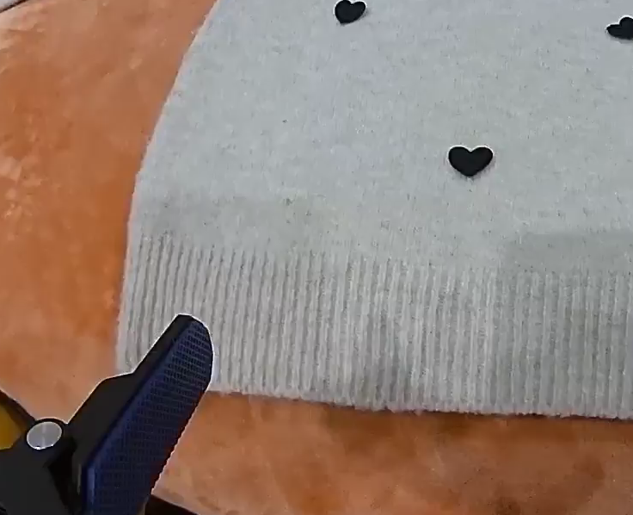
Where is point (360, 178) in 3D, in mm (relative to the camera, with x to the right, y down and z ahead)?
(21, -37, 248)

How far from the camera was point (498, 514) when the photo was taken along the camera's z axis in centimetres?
18.2

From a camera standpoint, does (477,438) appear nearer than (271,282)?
Yes

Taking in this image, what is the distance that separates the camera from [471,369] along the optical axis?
20.2cm

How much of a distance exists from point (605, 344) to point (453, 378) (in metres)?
0.063

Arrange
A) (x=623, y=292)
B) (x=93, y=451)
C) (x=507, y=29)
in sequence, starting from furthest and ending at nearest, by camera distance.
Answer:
(x=507, y=29)
(x=623, y=292)
(x=93, y=451)

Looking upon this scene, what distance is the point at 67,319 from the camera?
0.262 metres

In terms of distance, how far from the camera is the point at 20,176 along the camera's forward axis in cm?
31.5

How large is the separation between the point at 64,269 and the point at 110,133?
87 mm

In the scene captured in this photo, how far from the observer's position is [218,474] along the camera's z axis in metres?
0.220

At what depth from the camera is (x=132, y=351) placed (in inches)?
9.64

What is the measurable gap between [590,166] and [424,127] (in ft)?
0.270

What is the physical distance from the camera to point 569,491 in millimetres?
176

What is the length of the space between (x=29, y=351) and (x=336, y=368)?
17.4 cm

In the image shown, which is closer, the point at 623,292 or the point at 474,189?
the point at 623,292

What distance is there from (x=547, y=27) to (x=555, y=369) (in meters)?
0.187

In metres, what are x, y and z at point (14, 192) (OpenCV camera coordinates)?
(-0.202, -0.033, 0.310)

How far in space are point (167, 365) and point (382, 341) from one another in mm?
130

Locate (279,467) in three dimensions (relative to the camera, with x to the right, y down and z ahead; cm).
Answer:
(-1.8, 8.8, 21.3)

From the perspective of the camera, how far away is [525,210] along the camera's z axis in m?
0.220

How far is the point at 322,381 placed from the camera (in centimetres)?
21.8

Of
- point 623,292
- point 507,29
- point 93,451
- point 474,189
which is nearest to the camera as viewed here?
point 93,451

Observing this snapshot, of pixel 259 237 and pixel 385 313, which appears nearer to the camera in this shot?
pixel 385 313
